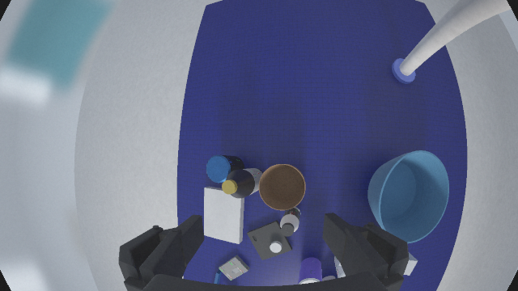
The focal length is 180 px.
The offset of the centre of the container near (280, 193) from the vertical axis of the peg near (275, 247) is 7.8 inches.
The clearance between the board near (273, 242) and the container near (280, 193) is 2.6 inches.
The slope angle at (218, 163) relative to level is 0 deg.
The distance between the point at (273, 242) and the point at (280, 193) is 6.0 inches.
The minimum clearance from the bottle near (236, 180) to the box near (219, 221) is 0.6 inches.
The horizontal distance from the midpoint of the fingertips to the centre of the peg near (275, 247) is 8.3 inches.
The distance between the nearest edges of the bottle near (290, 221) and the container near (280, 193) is 0.7 inches.
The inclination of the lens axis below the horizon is 74 deg.
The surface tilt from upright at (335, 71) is 90 deg.
